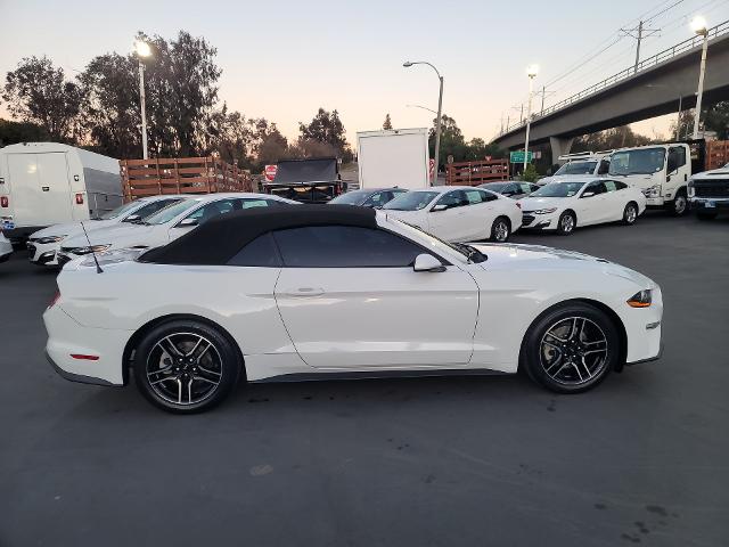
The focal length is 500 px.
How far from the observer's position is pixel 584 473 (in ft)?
9.08

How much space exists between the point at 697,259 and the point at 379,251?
28.1 feet

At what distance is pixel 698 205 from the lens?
15.0 metres

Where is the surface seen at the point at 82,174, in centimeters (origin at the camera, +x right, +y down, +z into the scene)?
(-699, -244, 1248)

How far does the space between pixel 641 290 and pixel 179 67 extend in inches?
1845

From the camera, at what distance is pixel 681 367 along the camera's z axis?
4.27 metres

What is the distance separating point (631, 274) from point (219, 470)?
3308mm

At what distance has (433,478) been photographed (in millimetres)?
2773

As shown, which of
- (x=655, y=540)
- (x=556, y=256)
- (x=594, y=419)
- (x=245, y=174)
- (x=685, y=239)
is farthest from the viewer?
(x=245, y=174)

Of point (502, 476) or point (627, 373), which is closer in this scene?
point (502, 476)

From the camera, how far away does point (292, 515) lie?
250 centimetres

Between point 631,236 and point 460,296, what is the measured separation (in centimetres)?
1151

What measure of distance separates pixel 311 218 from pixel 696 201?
1539 centimetres

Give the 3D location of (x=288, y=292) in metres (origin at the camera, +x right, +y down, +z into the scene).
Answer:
(-0.53, 0.13, 3.49)

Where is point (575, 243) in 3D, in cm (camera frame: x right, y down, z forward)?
(517, -74, 1231)

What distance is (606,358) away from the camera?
12.3 ft

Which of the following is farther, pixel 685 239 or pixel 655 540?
pixel 685 239

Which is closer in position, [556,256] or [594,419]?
[594,419]

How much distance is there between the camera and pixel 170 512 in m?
2.54

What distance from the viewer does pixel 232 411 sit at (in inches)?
143

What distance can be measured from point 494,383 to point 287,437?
1.73 meters

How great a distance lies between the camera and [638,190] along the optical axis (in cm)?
1559

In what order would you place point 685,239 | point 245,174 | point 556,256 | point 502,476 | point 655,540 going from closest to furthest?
point 655,540 < point 502,476 < point 556,256 < point 685,239 < point 245,174
